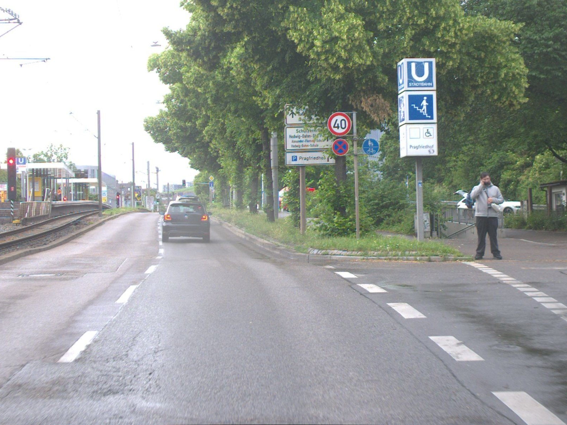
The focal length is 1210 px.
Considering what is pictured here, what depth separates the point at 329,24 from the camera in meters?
30.1

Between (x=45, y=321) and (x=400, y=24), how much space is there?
18.6 meters

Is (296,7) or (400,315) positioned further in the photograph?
(296,7)

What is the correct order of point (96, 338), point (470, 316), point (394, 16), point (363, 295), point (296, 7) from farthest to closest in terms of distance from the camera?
point (296, 7)
point (394, 16)
point (363, 295)
point (470, 316)
point (96, 338)

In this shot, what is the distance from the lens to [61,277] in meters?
20.5

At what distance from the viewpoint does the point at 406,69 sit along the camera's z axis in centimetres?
3162

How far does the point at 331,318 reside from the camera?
1385cm

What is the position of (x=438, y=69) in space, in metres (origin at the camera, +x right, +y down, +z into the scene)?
(3.42, -3.12, 26.74)

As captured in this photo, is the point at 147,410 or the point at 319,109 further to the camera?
the point at 319,109

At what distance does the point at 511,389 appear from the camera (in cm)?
926

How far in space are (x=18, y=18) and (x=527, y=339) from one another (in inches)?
1245

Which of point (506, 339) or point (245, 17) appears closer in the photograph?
point (506, 339)

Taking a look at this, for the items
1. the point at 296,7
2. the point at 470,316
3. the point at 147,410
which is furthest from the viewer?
the point at 296,7

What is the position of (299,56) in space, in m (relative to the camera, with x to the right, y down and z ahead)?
(0.43, -4.18, 32.74)

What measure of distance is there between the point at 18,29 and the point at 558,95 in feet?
77.8

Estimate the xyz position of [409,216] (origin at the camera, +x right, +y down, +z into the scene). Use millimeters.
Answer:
(4979, 153, 48010)

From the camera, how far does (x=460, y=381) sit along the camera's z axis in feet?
31.8

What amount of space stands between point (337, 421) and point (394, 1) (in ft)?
77.6

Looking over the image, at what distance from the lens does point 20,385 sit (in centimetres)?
923

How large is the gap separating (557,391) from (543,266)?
1328 centimetres

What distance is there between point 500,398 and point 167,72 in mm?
45768

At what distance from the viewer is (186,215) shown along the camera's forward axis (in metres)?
40.8

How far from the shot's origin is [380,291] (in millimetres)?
16731
